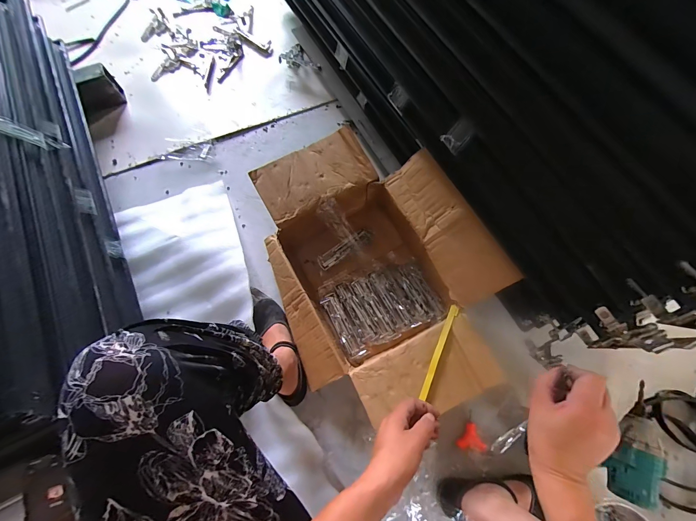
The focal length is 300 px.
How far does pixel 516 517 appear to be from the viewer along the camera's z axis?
52.9 centimetres

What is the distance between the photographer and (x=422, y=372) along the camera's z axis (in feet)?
1.934

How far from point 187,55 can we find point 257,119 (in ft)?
1.173

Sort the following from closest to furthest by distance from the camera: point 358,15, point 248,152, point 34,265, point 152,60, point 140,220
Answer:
point 34,265, point 358,15, point 140,220, point 248,152, point 152,60

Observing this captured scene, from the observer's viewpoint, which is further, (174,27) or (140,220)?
(174,27)

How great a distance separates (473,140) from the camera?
19.90 inches

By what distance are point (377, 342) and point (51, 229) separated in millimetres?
662

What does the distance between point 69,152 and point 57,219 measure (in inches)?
9.75

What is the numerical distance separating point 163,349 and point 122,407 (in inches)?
2.17

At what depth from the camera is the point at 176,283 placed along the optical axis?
0.770 m

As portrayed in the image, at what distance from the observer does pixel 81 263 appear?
0.543m

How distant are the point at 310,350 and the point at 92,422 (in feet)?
1.437

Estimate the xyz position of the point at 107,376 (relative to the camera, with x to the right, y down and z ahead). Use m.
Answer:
(-0.200, 0.096, 0.253)

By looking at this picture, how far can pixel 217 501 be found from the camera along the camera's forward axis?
276mm

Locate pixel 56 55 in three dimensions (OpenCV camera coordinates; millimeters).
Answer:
(-797, -563, 835)

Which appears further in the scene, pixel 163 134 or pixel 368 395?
pixel 163 134

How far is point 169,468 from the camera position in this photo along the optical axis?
0.255 m

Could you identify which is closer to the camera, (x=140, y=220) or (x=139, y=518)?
(x=139, y=518)

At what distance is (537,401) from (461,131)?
0.415 metres

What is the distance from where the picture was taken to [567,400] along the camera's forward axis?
33.8 centimetres

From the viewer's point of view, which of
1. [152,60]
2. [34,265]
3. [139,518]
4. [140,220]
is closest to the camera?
[139,518]

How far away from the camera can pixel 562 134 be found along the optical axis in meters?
0.374

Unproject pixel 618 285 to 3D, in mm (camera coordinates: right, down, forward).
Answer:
(353, 32, 398)
